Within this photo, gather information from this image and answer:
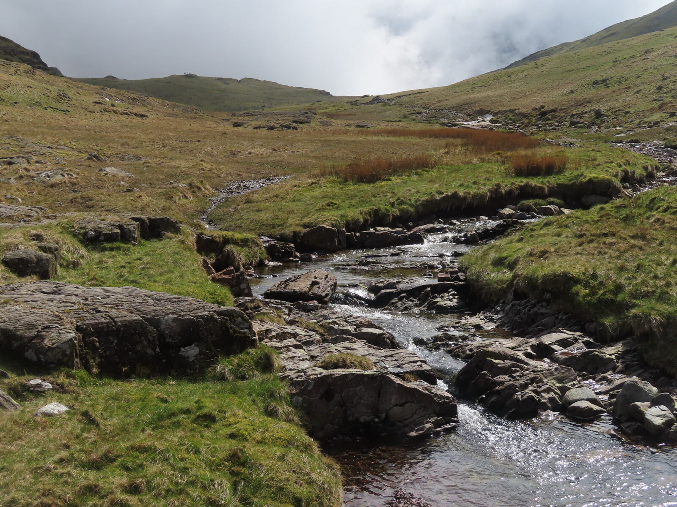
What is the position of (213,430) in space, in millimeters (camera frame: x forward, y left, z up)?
(9570, 2480, -3512)

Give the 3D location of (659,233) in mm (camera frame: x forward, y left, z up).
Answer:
(19547, -12983, 831)

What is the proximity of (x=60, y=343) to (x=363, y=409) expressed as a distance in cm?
695

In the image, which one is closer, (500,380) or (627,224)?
(500,380)

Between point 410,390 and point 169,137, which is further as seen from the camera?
point 169,137

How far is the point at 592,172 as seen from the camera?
4091cm

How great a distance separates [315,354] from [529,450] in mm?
6163

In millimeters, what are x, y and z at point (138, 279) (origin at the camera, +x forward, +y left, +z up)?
(17047, 7063, -934)

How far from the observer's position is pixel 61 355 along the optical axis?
989 centimetres

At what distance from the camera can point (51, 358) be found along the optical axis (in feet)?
32.1

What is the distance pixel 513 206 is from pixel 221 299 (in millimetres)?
27698

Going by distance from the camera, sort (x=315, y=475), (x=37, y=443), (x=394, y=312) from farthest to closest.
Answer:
(x=394, y=312) > (x=315, y=475) > (x=37, y=443)

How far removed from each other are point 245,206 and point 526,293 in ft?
83.5

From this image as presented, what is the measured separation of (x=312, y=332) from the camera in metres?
16.6

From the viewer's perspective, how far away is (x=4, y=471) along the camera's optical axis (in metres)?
6.85

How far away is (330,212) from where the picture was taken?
34.7 meters

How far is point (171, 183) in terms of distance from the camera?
145ft

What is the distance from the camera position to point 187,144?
7031 centimetres

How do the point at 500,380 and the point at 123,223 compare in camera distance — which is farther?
the point at 123,223

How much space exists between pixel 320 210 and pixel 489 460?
2620 centimetres

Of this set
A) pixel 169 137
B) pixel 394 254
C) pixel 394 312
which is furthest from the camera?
pixel 169 137

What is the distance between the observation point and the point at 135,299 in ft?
40.0

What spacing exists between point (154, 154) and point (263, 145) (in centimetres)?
1939
